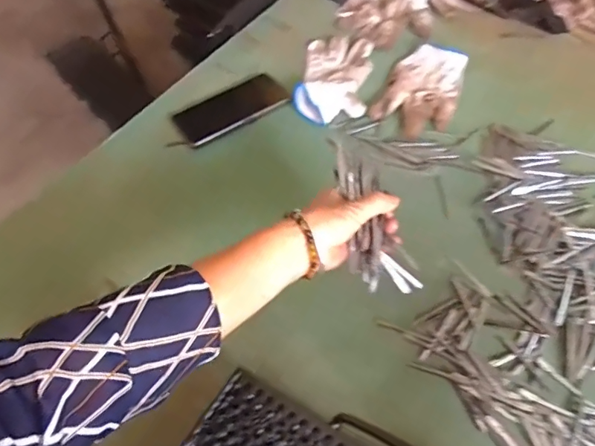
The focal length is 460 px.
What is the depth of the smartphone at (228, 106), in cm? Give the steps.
Opposite edges: (166, 145), (284, 87)
Real span across the view ≈ 18.9 cm
Apparent span = sqrt((284 - 166)^2 + (145 - 87)^2) = 131 px
Depth = focal length * real span / apparent span = 460 * 18.9 / 131 = 66.4 cm
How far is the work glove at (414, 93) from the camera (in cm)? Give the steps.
Opposite edges: (449, 49), (403, 135)
Real span across the view ≈ 14.5 cm
Apparent span = sqrt((449 - 403)^2 + (135 - 49)^2) = 98 px
Depth = focal length * real span / apparent span = 460 * 14.5 / 98 = 68.1 cm
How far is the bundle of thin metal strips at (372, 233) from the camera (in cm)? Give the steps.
Opposite edges: (339, 142), (402, 292)
Real span across the view ≈ 16.0 cm
Apparent span = sqrt((402 - 339)^2 + (292 - 142)^2) = 163 px
Depth = focal length * real span / apparent span = 460 * 16.0 / 163 = 45.2 cm
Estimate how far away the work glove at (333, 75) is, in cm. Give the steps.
Opposite edges: (330, 36), (330, 122)
Real span across the view ≈ 12.8 cm
Apparent span = 122 - 36 = 86 px
Depth = focal length * real span / apparent span = 460 * 12.8 / 86 = 68.5 cm
